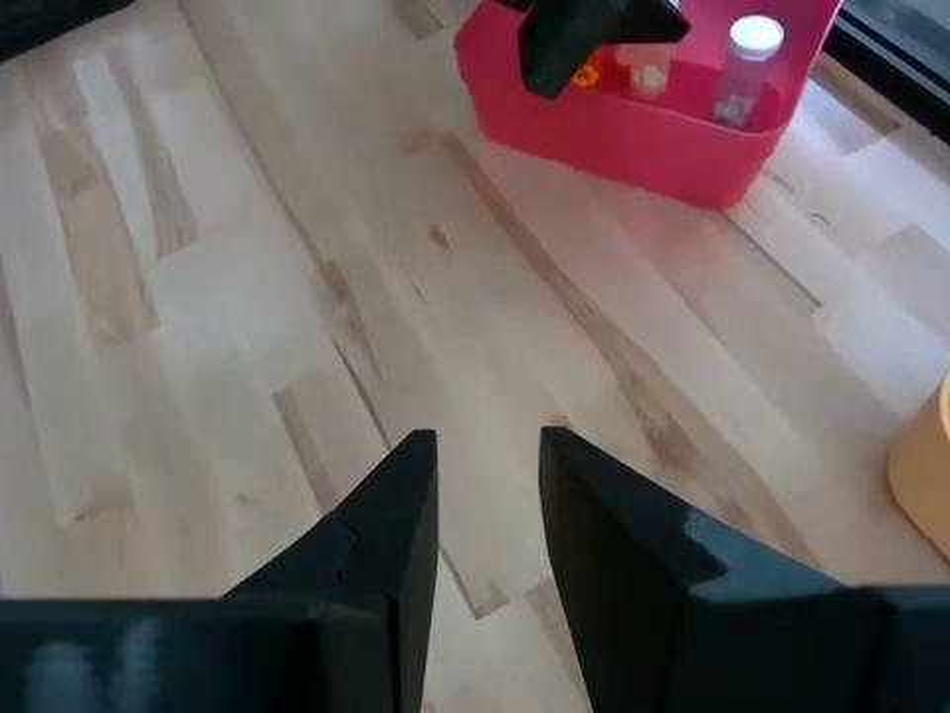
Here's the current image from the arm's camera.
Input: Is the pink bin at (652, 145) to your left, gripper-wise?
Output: no
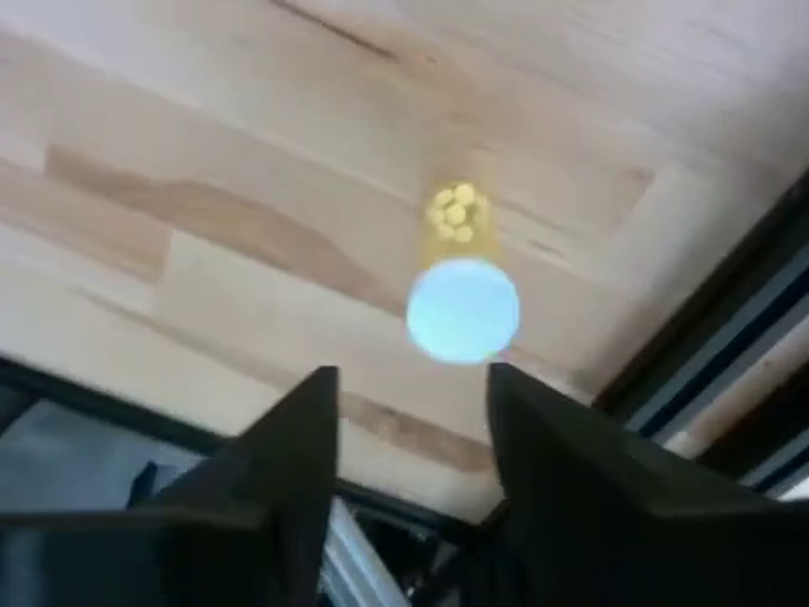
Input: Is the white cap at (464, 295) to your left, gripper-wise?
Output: no
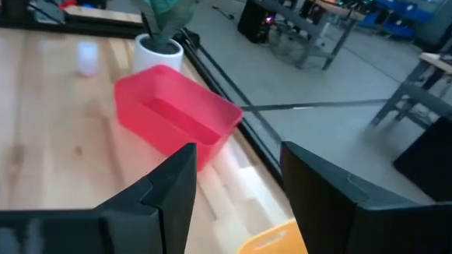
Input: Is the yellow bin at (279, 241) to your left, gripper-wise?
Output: no
